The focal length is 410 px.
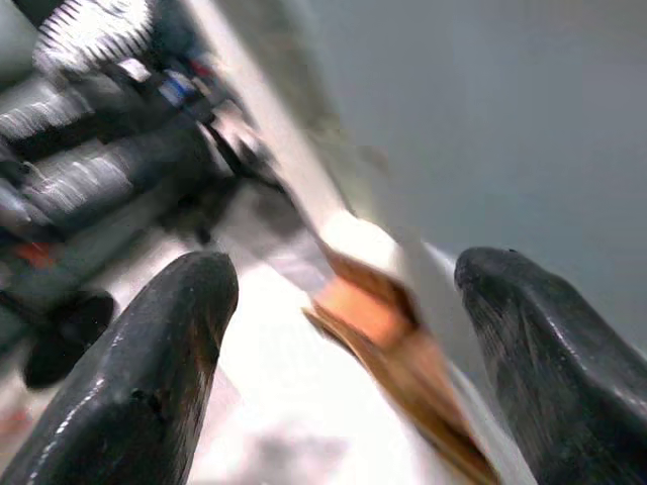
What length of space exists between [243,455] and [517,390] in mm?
972

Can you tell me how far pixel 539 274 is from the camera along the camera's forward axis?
0.077m

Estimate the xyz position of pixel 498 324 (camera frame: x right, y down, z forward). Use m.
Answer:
(0.035, 0.017, 0.080)

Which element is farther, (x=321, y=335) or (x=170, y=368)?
(x=321, y=335)

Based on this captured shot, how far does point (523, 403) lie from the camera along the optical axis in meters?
0.073

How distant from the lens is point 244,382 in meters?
1.042

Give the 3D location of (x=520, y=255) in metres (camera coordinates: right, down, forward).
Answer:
(0.044, 0.004, 0.090)

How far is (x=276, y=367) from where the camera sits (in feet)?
3.374

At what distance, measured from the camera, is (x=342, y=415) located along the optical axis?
34.38 inches

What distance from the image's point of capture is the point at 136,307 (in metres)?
0.071

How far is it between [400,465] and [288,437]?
25.1 centimetres

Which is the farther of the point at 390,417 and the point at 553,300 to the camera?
the point at 390,417

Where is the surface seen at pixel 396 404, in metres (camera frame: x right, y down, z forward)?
(0.153, 0.345, 0.842)

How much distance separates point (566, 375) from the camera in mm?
63

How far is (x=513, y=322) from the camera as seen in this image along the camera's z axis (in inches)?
2.97

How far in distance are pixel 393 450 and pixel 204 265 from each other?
0.833m

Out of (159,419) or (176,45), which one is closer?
(159,419)

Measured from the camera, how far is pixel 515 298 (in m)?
0.074

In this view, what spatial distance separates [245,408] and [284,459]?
17.3 centimetres

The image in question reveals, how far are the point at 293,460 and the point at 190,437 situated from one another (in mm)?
893

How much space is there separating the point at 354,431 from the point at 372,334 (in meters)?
0.201
